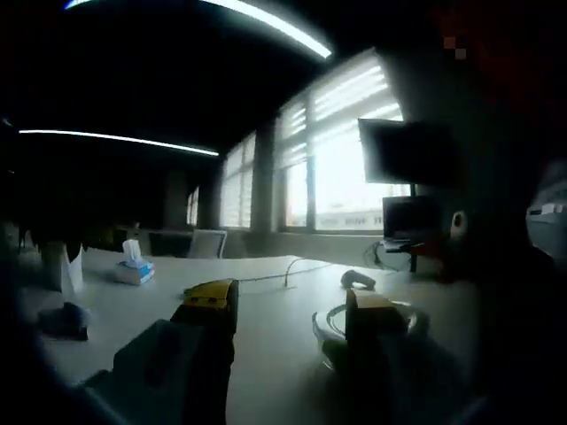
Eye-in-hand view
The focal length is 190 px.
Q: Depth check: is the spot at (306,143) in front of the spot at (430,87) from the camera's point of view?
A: No
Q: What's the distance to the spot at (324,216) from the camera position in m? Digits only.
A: 1.85
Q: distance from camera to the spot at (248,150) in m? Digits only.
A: 3.42
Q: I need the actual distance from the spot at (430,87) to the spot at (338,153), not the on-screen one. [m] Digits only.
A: 1.12
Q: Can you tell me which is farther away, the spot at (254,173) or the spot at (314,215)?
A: spot at (254,173)
